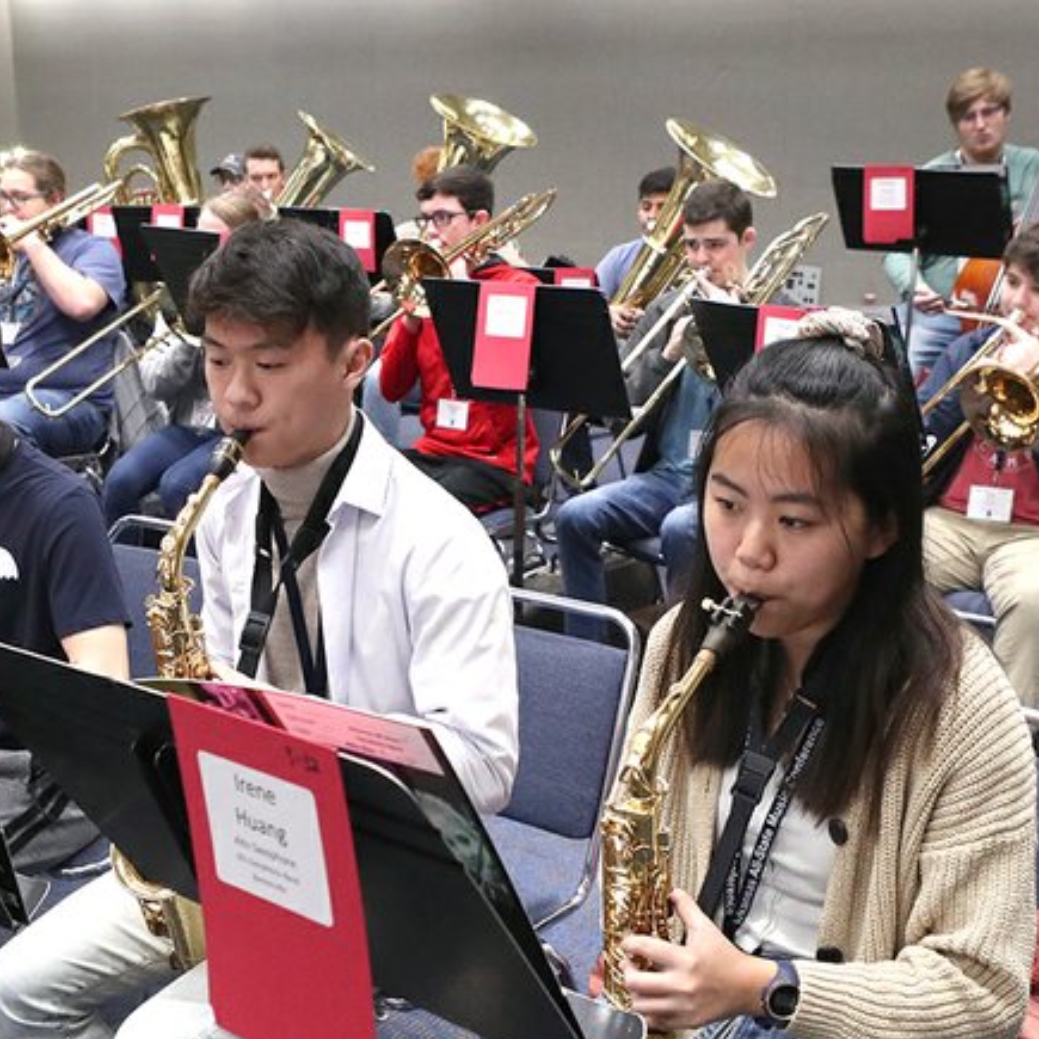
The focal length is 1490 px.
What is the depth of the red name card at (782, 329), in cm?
388.1
